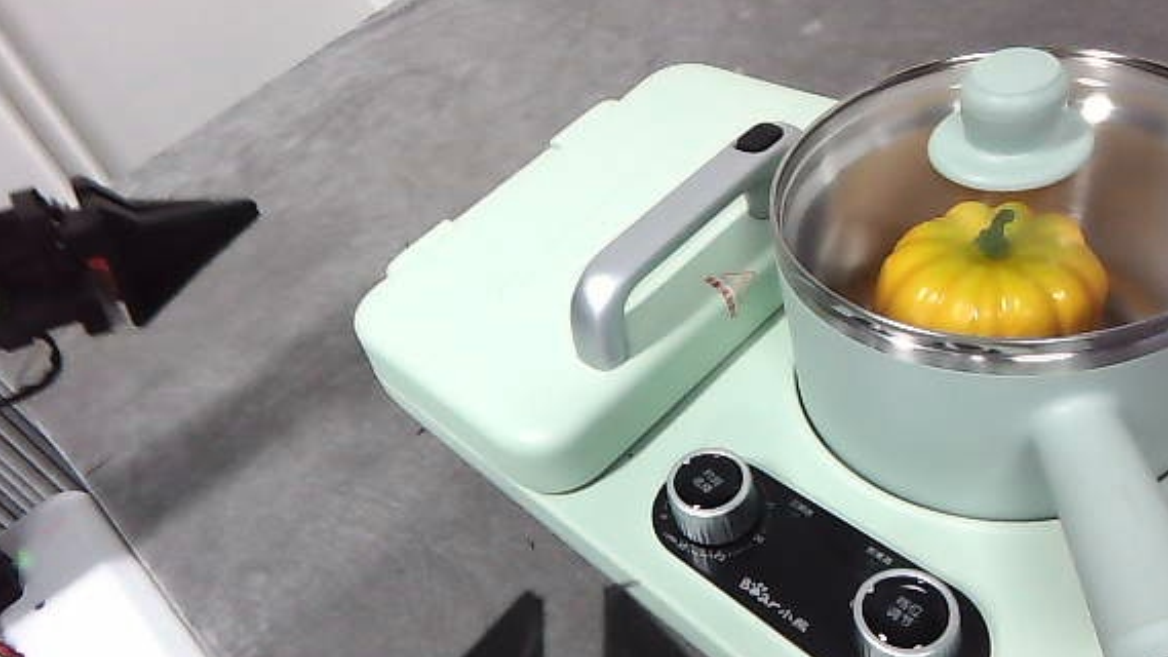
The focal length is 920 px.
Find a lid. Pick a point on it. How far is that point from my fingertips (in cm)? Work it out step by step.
Where the fingertips would meet: pixel (576, 621), depth ≈ 12.3 cm
Lid: pixel (1123, 113), depth ≈ 32.7 cm
Ahead = object depth − fingertip depth = 32.7 − 12.3 = 20.4 cm
Right of the fingertips ≈ 19.4 cm
Down from the fingertips ≈ -13.0 cm
Distance = √(ahead² + right² + down²) = √(20.4² + 19.4² + (-13.0)²) = 31.0 cm
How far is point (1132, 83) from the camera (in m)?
0.33
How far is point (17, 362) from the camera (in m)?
0.67
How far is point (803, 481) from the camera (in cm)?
36.7
